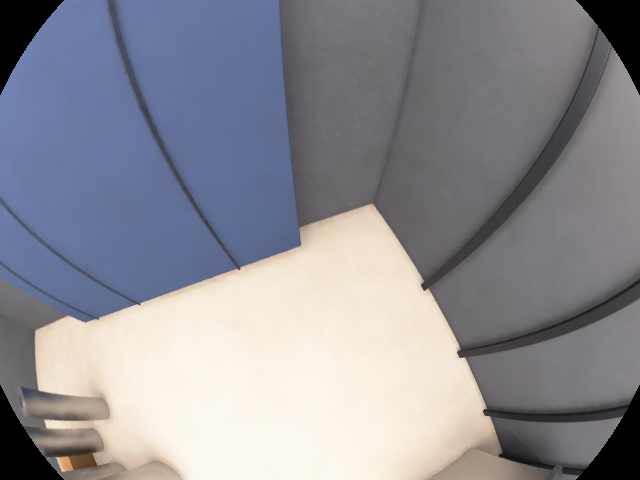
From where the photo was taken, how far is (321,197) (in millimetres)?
1496

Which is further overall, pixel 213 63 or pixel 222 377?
pixel 222 377

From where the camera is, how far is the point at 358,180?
1499mm

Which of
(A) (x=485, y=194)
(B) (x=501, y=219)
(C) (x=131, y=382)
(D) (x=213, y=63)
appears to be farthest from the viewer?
(C) (x=131, y=382)

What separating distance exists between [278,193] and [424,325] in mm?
1278

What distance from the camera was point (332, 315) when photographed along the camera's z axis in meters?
1.331

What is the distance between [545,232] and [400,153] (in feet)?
3.245

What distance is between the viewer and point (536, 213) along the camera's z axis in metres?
0.519

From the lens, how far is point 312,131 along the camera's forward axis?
1.013 meters

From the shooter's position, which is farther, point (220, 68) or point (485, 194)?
point (485, 194)

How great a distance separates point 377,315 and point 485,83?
1444 millimetres

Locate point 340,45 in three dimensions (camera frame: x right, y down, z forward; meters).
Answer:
(0.090, -0.855, 0.648)

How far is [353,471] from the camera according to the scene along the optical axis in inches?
29.22

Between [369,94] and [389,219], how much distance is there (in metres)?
1.008

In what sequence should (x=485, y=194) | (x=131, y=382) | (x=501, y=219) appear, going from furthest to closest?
(x=131, y=382)
(x=485, y=194)
(x=501, y=219)

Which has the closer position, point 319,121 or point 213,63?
point 213,63

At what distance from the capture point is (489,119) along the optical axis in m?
0.577

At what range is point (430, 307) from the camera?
1345mm

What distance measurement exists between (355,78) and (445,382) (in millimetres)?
1922

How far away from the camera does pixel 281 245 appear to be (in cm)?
137.1

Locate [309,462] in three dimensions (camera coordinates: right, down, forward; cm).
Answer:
(-6.5, 138.2, 78.8)

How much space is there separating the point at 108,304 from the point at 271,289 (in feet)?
4.534

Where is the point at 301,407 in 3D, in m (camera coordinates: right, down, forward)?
(-0.113, 1.023, 1.006)
